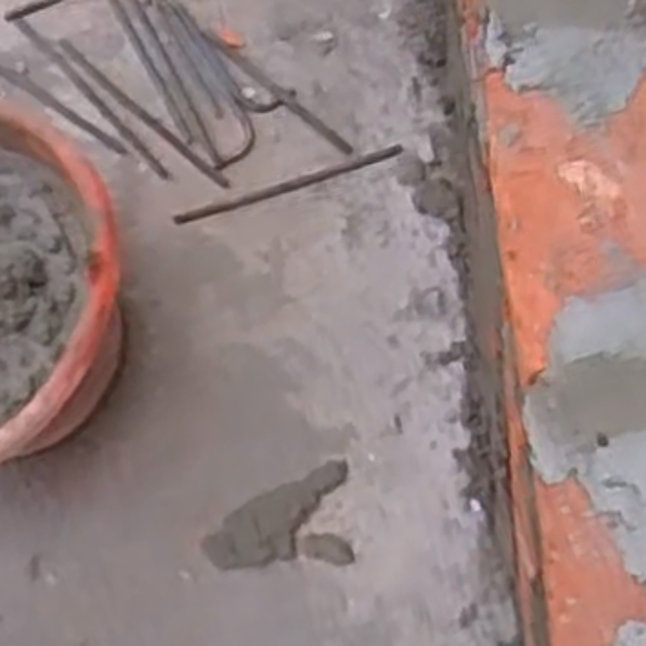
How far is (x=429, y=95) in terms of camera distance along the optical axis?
3.290 ft

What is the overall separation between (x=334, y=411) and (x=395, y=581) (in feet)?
0.423

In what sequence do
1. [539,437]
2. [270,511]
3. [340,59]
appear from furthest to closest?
[340,59] → [270,511] → [539,437]

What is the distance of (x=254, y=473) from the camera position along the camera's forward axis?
91.7 centimetres

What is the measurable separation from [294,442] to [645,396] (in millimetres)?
358

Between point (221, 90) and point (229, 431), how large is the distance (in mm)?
288

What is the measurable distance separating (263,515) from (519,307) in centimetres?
31.8

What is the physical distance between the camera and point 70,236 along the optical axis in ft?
2.807

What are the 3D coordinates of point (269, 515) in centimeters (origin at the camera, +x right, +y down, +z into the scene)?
(-3.7, 13.5, 90.2)

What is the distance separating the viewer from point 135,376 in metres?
0.955

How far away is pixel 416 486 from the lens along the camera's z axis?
0.903 metres

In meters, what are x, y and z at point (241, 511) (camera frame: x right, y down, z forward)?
(-0.056, 0.133, 0.906)

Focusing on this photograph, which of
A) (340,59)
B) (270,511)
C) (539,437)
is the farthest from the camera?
(340,59)

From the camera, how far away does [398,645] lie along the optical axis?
34.18 inches

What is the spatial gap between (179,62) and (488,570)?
48.2cm

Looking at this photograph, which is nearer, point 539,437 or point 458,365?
point 539,437

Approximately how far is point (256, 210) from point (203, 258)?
56 millimetres

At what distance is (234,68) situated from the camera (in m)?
1.033

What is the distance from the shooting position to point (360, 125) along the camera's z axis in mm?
1009

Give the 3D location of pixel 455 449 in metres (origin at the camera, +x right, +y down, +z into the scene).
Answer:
(0.096, 0.091, 0.904)

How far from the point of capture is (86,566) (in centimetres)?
91.3

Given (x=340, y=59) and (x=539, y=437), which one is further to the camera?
(x=340, y=59)
